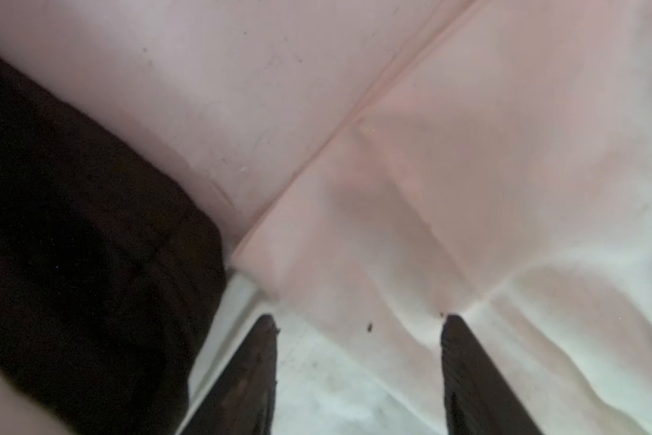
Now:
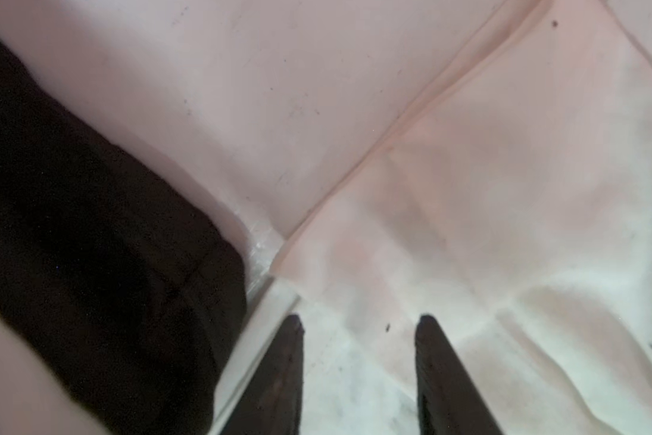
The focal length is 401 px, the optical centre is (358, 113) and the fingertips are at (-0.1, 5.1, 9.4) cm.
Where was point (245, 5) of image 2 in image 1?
out of view
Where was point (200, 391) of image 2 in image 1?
[173, 376]
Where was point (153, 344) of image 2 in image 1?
[115, 325]
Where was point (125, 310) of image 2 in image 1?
[84, 289]
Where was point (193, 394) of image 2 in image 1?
[164, 379]
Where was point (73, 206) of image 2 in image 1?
[19, 173]
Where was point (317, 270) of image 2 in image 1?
[283, 260]
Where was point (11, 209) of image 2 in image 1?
out of view
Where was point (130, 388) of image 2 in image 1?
[92, 375]
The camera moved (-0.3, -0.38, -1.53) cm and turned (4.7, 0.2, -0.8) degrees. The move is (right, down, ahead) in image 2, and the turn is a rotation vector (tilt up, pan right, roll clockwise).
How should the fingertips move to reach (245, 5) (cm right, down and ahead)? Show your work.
In image 1: out of view, so can't triangulate
Depth ≈ 10.9 cm
Right of the camera = (x - centre x) · depth / focal length = (245 - 358) · 10.9 / 401 = -3.1 cm
Down from the camera = (y - centre y) · depth / focal length = (5 - 113) · 10.9 / 401 = -2.9 cm
Offset = (right, down, depth) - fingertips = (-3.1, -2.9, 10.9) - (-0.1, 5.1, 9.4) = (-3.0, -8.0, 1.5) cm
Between the fingers? no
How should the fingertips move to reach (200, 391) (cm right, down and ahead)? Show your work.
In image 1: (173, 376)
Lens distortion: small
Without the rotation = (173, 376) rotated by (-4.7, -0.2, 0.8) degrees = (156, 423)
Shift in x = 156 - 200 = -44 px
Pixels from centre = 156 - 358 = -202 px
Depth = (focal length · move right - pixels from centre · move ahead) / shift = (401 · (-0.3) - (-202) · (-1.53)) / (-44) = (-120.3 - 309.06) / (-44) = -429.36 / (-44) = 9.8 cm
Right of the camera ≈ -3.9 cm
Down from the camera ≈ 6.3 cm
Offset = (right, down, depth) - fingertips = (-3.9, 6.3, 9.8) - (-0.1, 5.1, 9.4) = (-3.8, 1.2, 0.4) cm
Between the fingers? maybe
